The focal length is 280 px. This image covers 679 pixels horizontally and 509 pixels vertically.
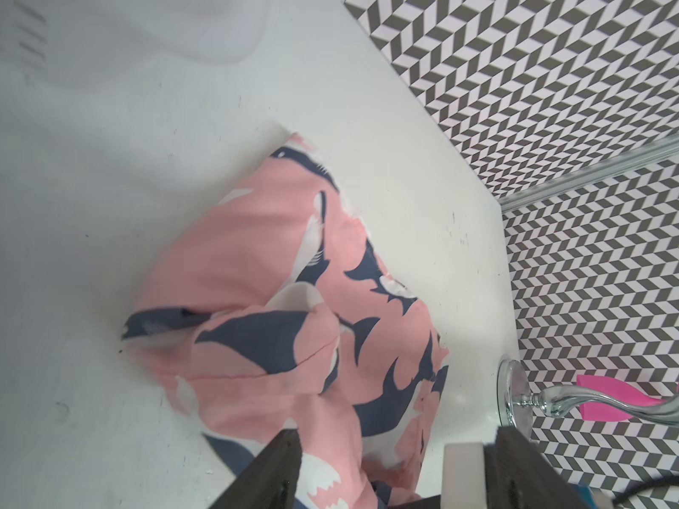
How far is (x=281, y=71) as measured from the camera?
274mm

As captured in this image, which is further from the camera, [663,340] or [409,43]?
[663,340]

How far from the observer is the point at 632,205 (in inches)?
22.76

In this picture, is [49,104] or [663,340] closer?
[49,104]

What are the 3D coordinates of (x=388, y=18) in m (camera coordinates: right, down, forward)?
(0.069, -0.303, 0.395)

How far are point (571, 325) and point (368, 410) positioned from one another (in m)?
0.656

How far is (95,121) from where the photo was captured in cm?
16.7

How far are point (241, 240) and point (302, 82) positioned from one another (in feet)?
0.629

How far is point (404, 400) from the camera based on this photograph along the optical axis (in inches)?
10.13

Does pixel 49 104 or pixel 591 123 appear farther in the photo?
pixel 591 123

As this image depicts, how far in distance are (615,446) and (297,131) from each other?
796 millimetres

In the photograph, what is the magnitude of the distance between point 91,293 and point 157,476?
0.301ft

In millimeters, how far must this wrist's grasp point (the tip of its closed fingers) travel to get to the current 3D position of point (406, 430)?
191

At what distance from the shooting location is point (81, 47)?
0.169 meters

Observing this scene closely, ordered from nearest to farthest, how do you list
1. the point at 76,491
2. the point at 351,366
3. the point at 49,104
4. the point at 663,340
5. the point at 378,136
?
the point at 76,491 < the point at 49,104 < the point at 351,366 < the point at 378,136 < the point at 663,340

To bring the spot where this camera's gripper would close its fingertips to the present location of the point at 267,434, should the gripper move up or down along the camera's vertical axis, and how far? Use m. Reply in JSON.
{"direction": "down", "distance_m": 0.030}

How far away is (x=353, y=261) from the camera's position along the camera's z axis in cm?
26.3

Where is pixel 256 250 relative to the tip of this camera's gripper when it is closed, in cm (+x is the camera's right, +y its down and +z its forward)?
(-6.0, -5.6, 8.5)

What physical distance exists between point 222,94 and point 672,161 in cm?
87.4

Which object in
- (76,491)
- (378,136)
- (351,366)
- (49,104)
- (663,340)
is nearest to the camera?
(76,491)

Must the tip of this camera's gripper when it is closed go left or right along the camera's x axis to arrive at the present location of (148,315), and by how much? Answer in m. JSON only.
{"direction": "left", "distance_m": 0.101}

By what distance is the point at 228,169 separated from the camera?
0.215 metres

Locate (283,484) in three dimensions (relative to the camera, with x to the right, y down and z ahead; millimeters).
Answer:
(-15, 59, 78)

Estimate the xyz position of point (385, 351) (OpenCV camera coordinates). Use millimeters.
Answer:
(45, 86, 261)

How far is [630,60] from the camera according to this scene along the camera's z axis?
1.353 ft

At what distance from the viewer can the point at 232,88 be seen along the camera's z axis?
23.0 cm

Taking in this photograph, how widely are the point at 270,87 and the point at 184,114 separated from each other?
0.289 ft
